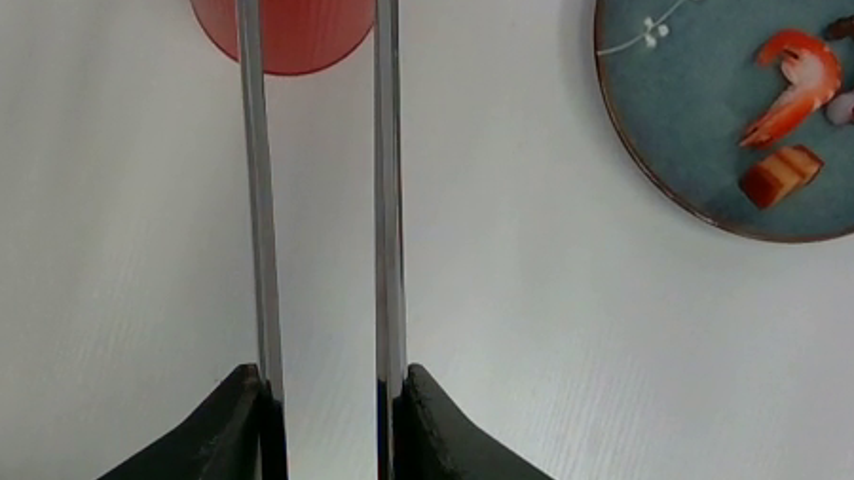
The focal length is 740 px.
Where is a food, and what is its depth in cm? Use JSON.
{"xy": [786, 171], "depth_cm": 38.1}
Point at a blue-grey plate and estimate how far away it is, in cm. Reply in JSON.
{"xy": [686, 16], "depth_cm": 40.3}
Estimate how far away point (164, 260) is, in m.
0.395
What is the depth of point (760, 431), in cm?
41.0
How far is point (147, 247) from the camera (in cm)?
39.5
